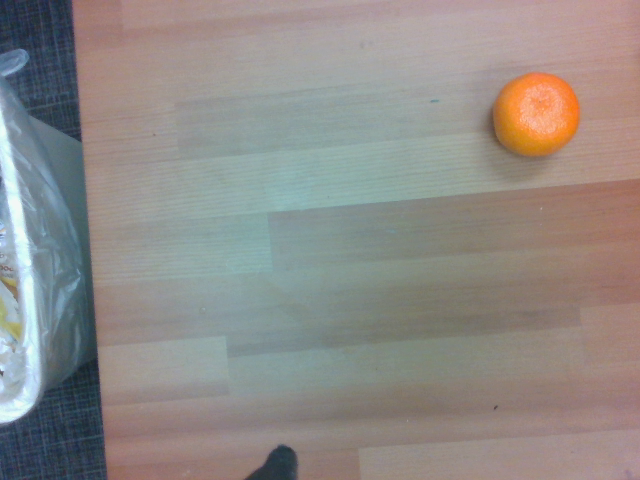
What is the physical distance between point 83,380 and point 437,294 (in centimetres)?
90.6

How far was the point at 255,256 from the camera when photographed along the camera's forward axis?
0.435 metres

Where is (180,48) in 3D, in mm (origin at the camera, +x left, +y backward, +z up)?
(102, -444, 135)

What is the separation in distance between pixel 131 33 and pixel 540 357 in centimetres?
37.2

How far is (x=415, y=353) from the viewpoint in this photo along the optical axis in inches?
16.83

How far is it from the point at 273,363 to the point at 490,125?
0.229m

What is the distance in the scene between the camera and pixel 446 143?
43.4cm

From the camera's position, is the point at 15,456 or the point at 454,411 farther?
the point at 15,456

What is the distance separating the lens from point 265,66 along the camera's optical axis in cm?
44.1

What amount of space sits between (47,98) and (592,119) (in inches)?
40.38

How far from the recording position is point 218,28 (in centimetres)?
44.4

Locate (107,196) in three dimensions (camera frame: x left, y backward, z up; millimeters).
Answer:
(154, -441, 27)

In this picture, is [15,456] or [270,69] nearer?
[270,69]

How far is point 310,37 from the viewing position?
0.441 m

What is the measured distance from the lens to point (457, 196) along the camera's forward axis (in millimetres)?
432

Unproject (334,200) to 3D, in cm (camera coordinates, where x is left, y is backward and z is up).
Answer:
(-0.9, -43.5, 2.4)

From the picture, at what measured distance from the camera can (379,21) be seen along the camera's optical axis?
0.441 m

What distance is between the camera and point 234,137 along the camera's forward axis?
1.441 ft

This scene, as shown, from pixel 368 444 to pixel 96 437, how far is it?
2.831 ft

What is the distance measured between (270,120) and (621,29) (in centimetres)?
25.7
